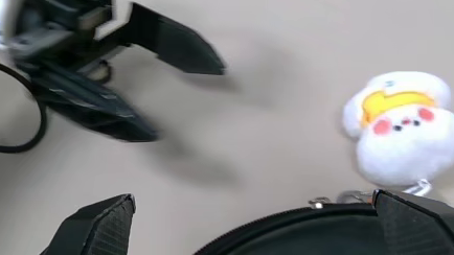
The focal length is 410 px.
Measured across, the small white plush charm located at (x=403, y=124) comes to 5.0 cm.
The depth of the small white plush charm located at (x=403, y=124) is 21.7 cm.
